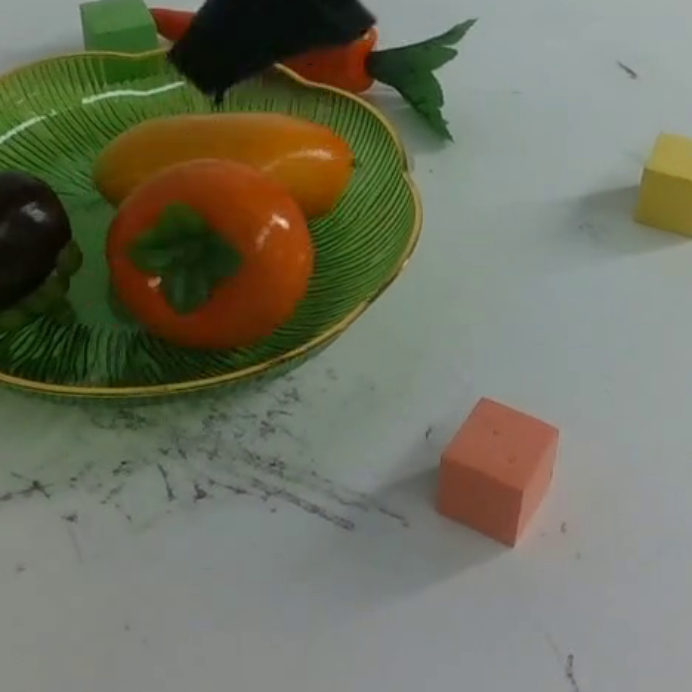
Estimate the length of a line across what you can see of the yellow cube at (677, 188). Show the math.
Actual span ~ 4.8 cm
Endpoints: (667, 229), (691, 139)
Span in the image = sqrt((691 - 667)**2 + (229 - 139)**2) = 93 px
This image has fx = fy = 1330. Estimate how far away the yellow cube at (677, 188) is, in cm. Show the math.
Depth = focal length * actual span / span in the image = 1330 * 4.8 / 93 = 68.6 cm
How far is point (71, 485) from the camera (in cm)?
53.5
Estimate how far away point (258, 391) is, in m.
0.581
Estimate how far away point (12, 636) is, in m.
0.481
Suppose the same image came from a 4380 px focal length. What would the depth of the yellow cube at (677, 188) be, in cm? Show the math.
Depth = focal length * actual span / span in the image = 4380 * 4.8 / 93 = 226.1 cm
